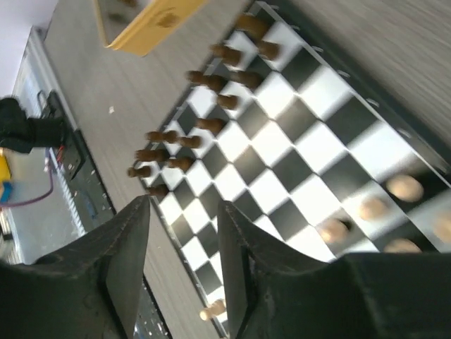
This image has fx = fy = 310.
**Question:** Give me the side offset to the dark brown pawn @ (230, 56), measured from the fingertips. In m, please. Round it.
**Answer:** 0.04 to the right

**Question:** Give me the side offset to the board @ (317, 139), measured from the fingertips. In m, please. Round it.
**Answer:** 0.11 to the right

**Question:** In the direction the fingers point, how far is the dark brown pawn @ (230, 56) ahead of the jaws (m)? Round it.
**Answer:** 0.19

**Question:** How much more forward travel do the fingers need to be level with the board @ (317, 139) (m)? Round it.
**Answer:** 0.10

